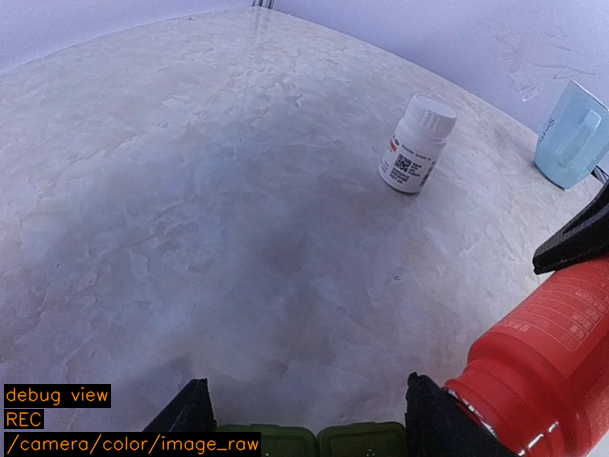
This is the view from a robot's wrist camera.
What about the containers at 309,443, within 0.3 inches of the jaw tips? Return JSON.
{"value": false}
